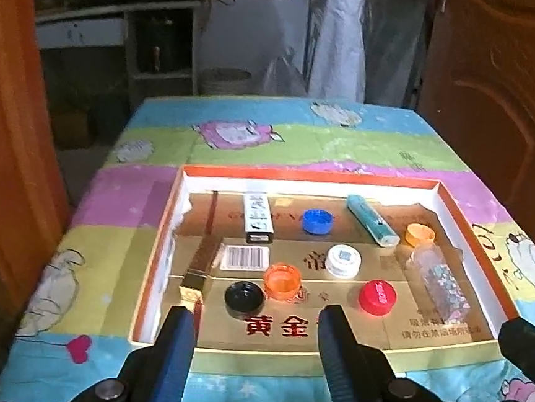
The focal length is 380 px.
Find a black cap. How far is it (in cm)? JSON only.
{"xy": [243, 297], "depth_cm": 28.9}
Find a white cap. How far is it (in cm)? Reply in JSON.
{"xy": [342, 260], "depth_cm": 31.9}
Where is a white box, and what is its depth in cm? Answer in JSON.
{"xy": [257, 213], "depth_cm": 36.9}
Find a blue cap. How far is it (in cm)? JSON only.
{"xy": [317, 221], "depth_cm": 37.8}
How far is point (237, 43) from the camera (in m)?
2.056
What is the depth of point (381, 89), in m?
1.664
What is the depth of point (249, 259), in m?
0.333
